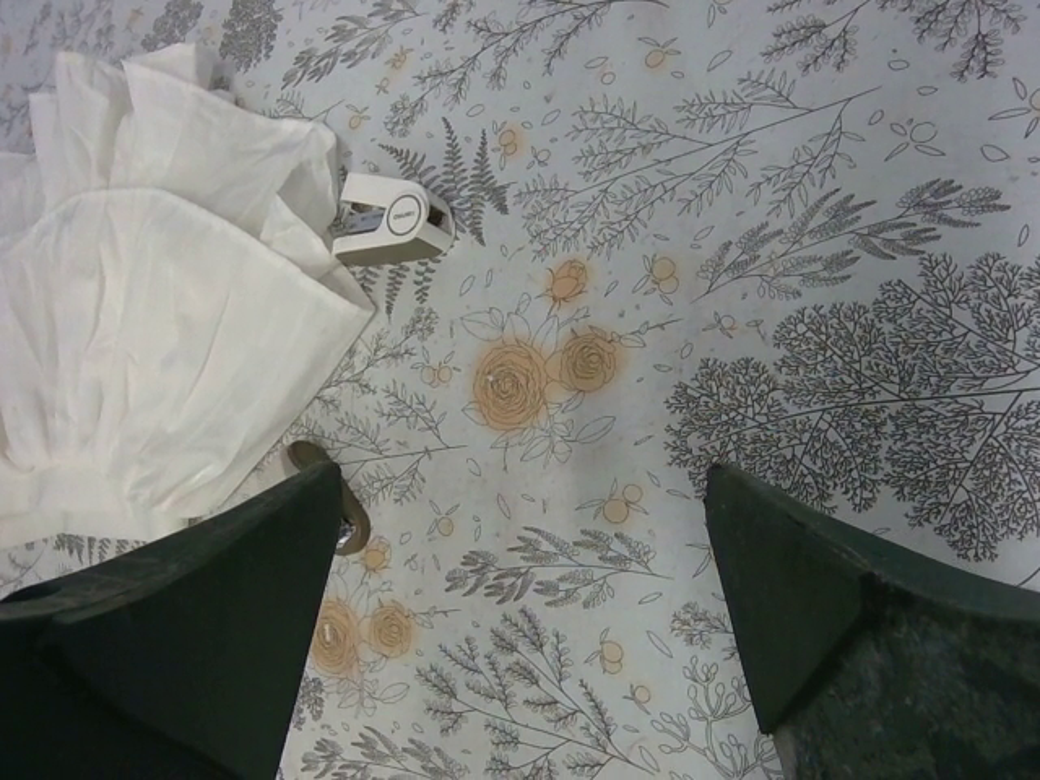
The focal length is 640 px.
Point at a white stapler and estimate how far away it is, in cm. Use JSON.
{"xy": [398, 223], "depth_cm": 30.8}
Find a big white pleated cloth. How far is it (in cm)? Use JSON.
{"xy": [182, 307], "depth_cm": 35.9}
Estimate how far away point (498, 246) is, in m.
0.313
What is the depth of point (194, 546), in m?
0.092
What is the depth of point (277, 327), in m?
0.343
